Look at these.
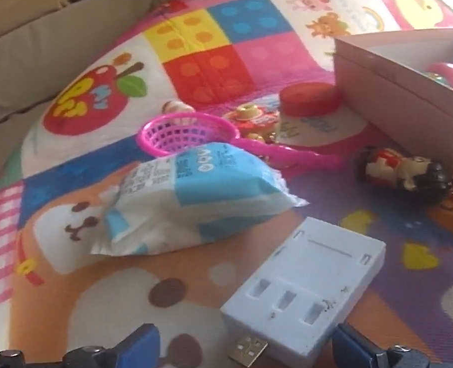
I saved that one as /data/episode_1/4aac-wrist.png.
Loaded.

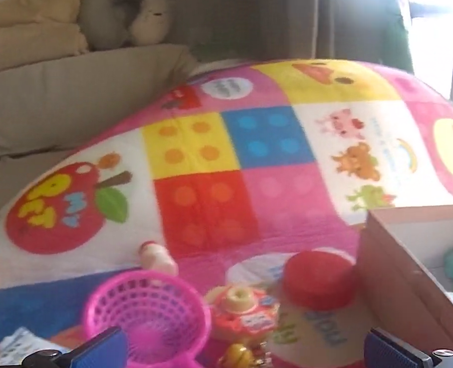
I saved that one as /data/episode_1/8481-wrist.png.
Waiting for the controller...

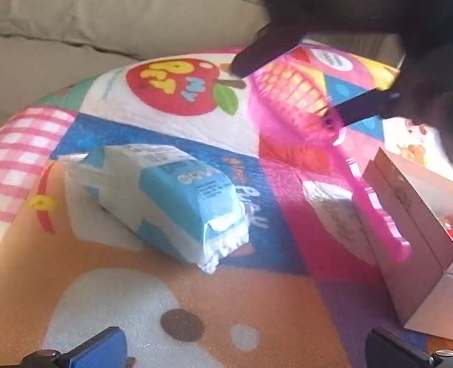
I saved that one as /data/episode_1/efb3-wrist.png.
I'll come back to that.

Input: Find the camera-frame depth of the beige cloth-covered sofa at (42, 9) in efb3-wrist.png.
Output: 1054 mm
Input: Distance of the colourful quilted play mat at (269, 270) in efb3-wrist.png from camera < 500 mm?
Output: yes
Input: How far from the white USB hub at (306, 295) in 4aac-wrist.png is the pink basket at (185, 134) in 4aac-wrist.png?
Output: 220 mm
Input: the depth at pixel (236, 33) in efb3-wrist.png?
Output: 1133 mm
